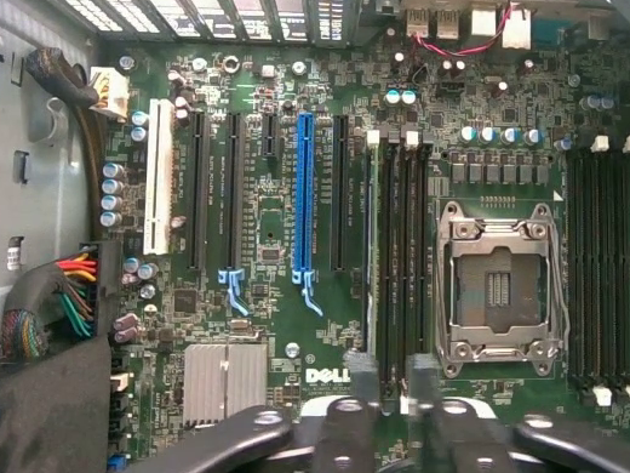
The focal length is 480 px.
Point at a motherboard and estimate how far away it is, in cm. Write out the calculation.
Position in the image: (319, 206)
Opposite edges: (125, 255), (628, 241)
Apparent size = sqrt((628 - 125)**2 + (255 - 241)**2) = 503 px
Real size ~ 29.9 cm
Distance = focal length * real size / apparent size = 480 * 29.9 / 503 = 28.5 cm
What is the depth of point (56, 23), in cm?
23.5
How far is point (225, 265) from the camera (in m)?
0.267
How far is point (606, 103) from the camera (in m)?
0.291
